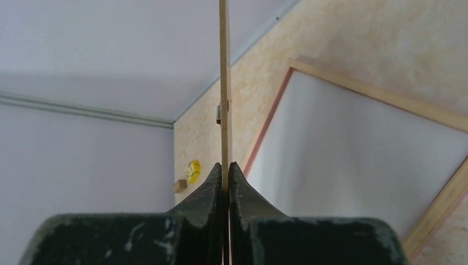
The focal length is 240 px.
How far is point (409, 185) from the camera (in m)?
0.297
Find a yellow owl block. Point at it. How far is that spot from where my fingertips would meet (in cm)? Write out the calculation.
Where the fingertips would meet: at (227, 167), depth ≈ 14.9 cm
Yellow owl block: at (192, 172), depth ≈ 75.8 cm
Ahead = object depth - fingertip depth = 75.8 - 14.9 = 60.9 cm
Right of the fingertips ≈ -12.9 cm
Down from the fingertips ≈ 10.1 cm
Distance = √(ahead² + right² + down²) = √(60.9² + (-12.9)² + 10.1²) = 63.1 cm
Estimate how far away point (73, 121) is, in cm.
83.5
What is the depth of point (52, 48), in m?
0.595
